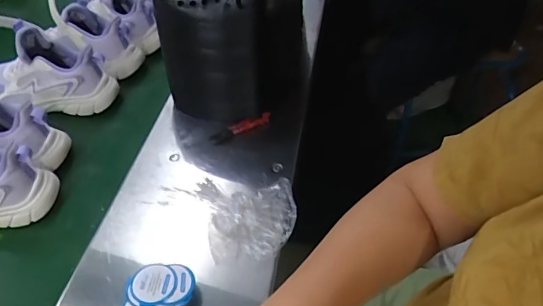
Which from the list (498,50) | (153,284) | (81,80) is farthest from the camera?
(498,50)

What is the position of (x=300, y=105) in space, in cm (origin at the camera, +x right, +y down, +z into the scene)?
(4.9, -7.9, 70.5)

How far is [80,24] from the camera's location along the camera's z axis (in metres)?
0.77

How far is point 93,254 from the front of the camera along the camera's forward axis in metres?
0.51

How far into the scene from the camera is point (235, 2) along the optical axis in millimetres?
566

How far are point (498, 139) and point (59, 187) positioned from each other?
0.56 metres

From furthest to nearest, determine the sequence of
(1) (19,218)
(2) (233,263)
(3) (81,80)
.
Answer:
(3) (81,80) → (1) (19,218) → (2) (233,263)

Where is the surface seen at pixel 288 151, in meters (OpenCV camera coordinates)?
(0.026, -0.002, 0.642)

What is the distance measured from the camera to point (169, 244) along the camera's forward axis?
1.751ft

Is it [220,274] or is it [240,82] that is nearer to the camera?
[220,274]

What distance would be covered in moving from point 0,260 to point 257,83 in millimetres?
428

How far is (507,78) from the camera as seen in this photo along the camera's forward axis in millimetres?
1319

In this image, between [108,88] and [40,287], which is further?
[108,88]

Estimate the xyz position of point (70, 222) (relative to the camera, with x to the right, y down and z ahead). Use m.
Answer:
(-0.279, 0.096, 0.590)

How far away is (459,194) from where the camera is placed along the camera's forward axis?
1.091ft

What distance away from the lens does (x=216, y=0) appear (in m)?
0.57

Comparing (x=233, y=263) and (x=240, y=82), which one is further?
(x=240, y=82)

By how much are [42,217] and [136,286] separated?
0.714ft

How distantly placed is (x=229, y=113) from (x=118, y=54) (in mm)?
269

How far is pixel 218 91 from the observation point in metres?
0.65

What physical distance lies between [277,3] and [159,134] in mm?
269

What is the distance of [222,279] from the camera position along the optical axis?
501 mm

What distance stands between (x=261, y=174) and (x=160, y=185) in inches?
5.60
